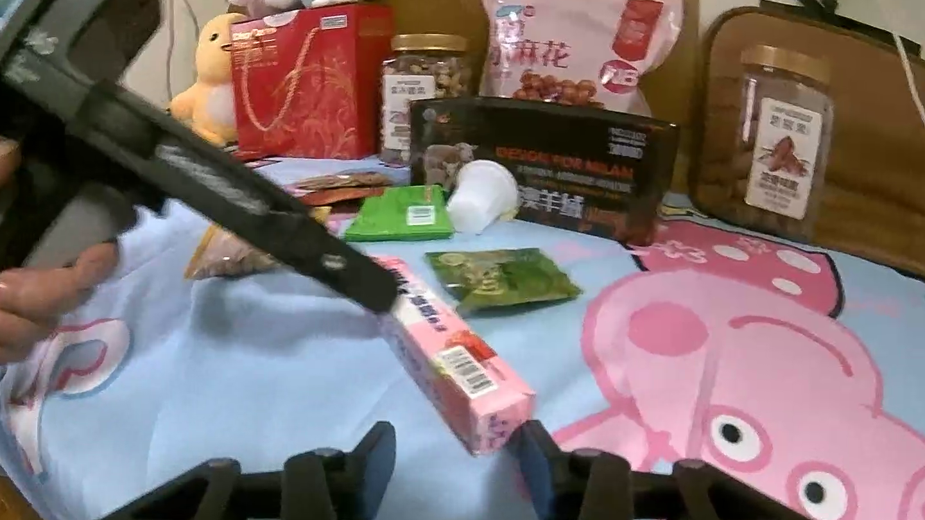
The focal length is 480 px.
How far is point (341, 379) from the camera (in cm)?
18.8
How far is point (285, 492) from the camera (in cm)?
7.7
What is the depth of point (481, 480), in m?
0.147
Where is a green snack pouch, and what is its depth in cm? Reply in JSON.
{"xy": [502, 276], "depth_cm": 24.7}
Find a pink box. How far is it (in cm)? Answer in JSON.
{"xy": [477, 395], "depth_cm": 14.5}
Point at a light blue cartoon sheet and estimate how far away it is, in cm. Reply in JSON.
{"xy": [841, 374], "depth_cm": 18.3}
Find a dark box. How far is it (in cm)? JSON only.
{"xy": [596, 172], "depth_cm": 30.4}
